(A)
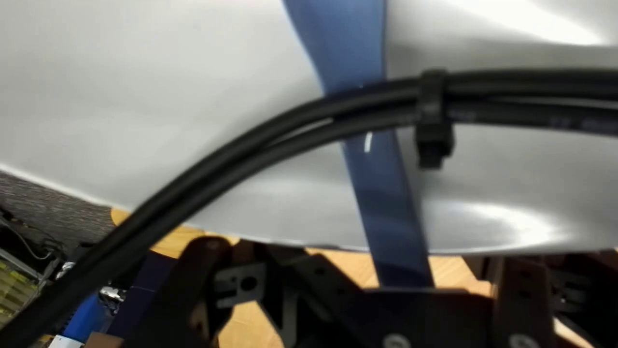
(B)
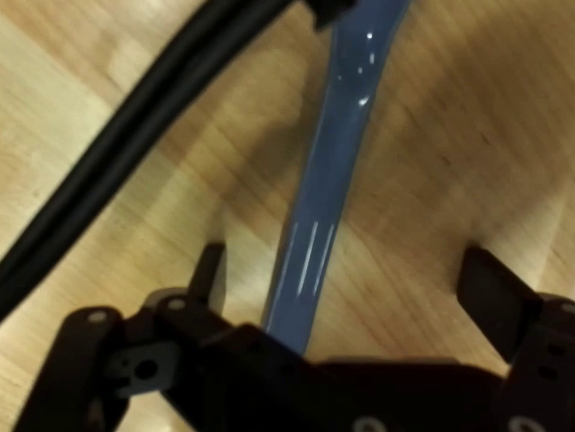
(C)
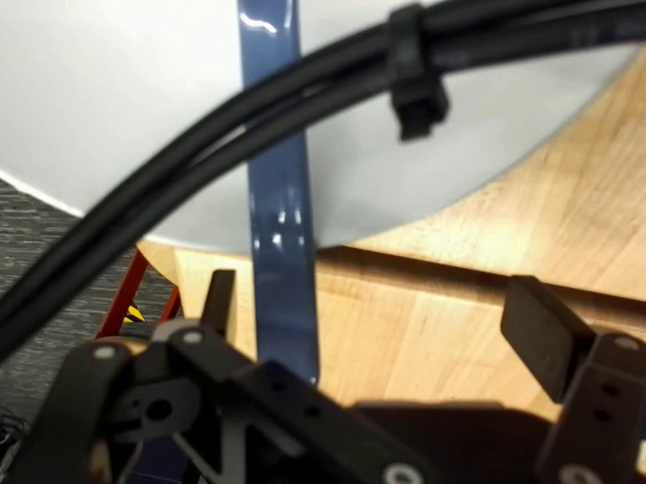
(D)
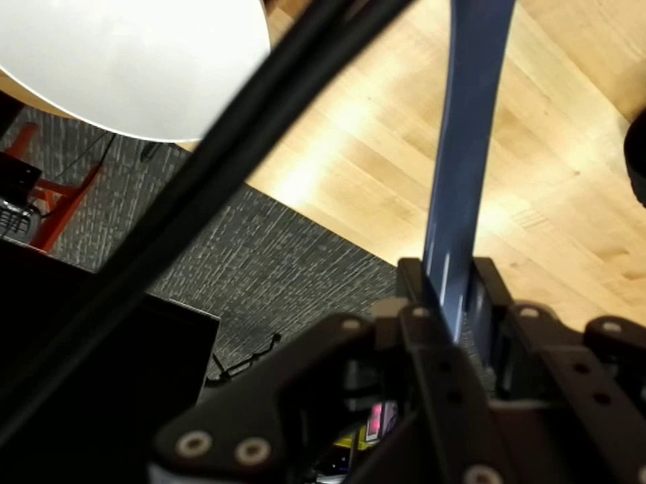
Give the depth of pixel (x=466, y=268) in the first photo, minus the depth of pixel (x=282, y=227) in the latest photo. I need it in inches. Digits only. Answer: -89.4
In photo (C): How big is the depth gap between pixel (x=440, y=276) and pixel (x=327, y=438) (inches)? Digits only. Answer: 6.3
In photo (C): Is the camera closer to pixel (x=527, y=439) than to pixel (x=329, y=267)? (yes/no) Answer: Yes
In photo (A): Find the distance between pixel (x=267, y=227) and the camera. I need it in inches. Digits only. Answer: 3.9
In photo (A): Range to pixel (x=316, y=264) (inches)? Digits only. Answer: 3.8
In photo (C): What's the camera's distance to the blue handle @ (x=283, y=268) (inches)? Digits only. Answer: 4.8
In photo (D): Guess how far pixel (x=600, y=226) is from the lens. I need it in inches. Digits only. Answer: 17.3
